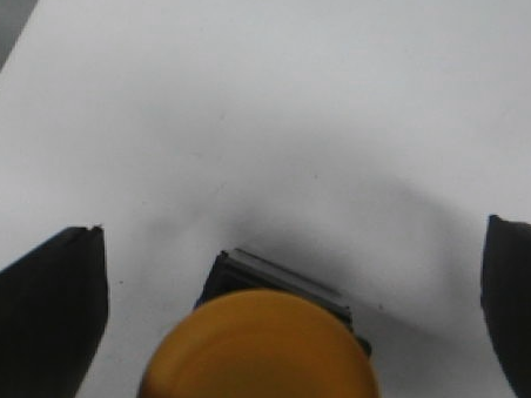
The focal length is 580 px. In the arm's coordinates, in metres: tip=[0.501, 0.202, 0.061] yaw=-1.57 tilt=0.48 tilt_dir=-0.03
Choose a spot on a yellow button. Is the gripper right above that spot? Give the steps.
Yellow button: at (260, 364)
Where the gripper would land: (291, 296)
Gap right in the image ≈ -0.006 m
Gap up in the image ≈ -0.006 m
Image right, in the arm's axes = (cos(yaw), sin(yaw)) = (cos(-1.57), sin(-1.57)) = (0.001, -1.000)
Image up, in the arm's axes = (-sin(yaw), cos(yaw)) = (1.000, 0.001)
Move = gap right × image right + gap up × image up = -0.006 × (0.001, -1.000) + (-0.006) × (1.000, 0.001) = (-0.006, 0.006) m
New position = tip + move = (0.501, 0.202) + (-0.006, 0.006) = (0.495, 0.208) m
Distance to move = √((-0.006)² + 0.006²) = 0.008 m
Lined up (within 0.02 m)? 0.008 < 0.02, so yes
